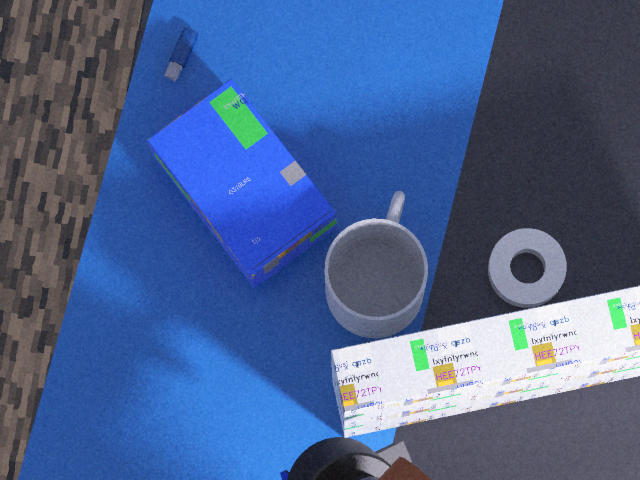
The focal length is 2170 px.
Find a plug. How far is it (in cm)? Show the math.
Position in the image: (181, 53)
Opposite edges: (170, 78), (191, 30)
Size in the image = √((191 - 170)² + (78 - 30)²) = 52 px
Physical size ≈ 5.0 cm
Distance = focal length × physical size / size in the image = 2170 × 5.0 / 52 = 208.7 cm
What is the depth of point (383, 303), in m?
1.962
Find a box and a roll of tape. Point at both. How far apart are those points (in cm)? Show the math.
Box: at (243, 183), depth ≈ 192.4 cm
Roll of tape: at (543, 252), depth ≈ 195.4 cm
Offset in the image plane ≈ 27.5 cm
Depth offset = 195.4 - 192.4 = 3.0 cm
Distance = √(offset in the image plane² + depth offset²) = √(27.5² + 3.0²) = 27.7 cm
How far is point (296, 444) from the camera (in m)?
1.942
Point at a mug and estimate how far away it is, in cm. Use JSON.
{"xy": [376, 275], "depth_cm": 196.7}
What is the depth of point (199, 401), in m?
1.951
